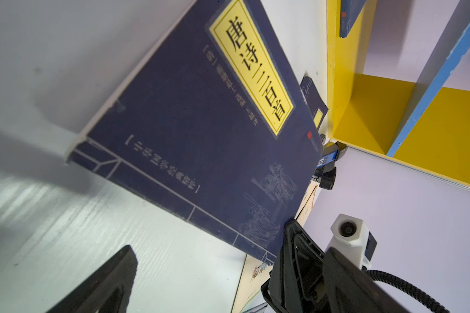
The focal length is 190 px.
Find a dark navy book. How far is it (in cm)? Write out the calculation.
Pixel: (202, 135)
Endpoints: (169, 211), (268, 20)
Apparent size = √((268 − 169)² + (211 − 20)²) = 215 px
Actual size ≈ 12.5 cm
Depth = focal length × actual size / apparent size = 190 × 12.5 / 215 = 11.0 cm
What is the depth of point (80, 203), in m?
0.099
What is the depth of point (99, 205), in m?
0.107
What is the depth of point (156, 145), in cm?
8.8
